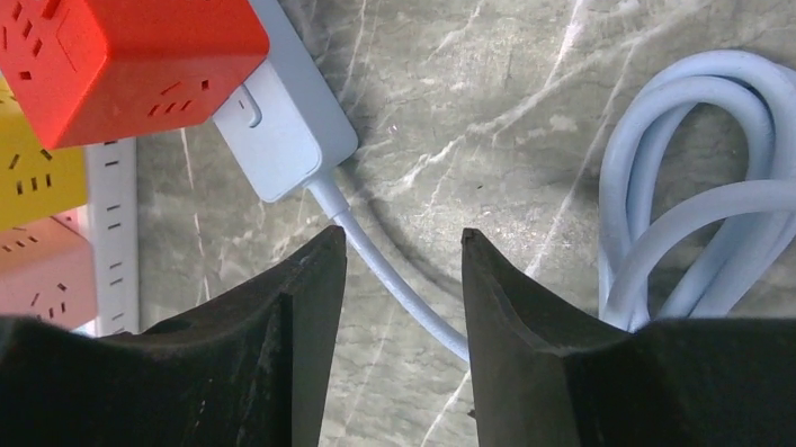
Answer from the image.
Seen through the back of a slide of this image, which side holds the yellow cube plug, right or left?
Right
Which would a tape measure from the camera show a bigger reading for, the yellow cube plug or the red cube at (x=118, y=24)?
The yellow cube plug
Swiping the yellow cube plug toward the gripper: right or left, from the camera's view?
Right
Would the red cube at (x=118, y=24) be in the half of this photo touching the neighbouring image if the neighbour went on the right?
No
